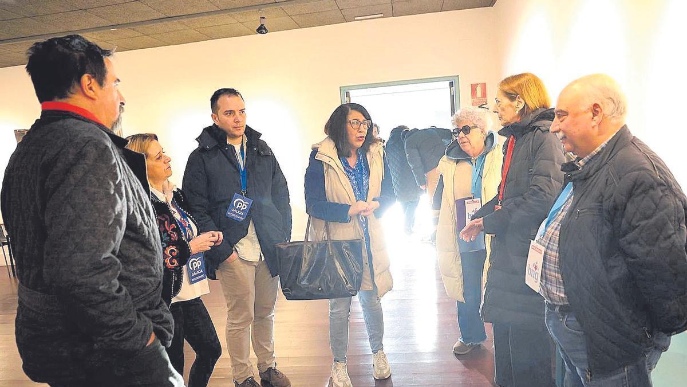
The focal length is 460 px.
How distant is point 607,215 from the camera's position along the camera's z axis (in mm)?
1318

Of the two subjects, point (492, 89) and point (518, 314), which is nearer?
point (518, 314)

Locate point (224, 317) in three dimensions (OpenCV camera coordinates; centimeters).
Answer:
(-104, 108, 399)

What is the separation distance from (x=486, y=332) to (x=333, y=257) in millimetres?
1623

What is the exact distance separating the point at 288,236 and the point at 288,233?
0.02m

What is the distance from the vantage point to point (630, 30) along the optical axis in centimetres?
250

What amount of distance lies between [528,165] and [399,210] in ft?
16.6

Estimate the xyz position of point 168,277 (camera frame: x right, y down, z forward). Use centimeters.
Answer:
(-67, 32, 175)

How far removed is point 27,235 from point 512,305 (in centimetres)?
182

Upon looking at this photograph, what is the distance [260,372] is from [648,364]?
6.51 ft

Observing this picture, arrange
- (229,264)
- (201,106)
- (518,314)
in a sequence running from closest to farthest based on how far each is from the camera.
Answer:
(518,314) < (229,264) < (201,106)

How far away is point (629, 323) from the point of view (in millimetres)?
1293

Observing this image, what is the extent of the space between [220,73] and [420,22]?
302 cm

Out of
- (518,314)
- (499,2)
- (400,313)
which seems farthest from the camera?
(499,2)

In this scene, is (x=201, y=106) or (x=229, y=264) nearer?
(x=229, y=264)

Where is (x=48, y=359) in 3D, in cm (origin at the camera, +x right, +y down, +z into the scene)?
(-73, 41, 113)

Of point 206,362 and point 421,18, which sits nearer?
point 206,362

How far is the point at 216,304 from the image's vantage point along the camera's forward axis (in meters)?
4.37

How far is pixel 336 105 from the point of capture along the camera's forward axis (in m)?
6.74

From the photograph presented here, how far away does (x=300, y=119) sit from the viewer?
6832 mm

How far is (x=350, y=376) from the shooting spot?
2.74 meters

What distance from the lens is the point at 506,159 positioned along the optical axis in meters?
2.19

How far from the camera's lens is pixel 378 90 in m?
7.23
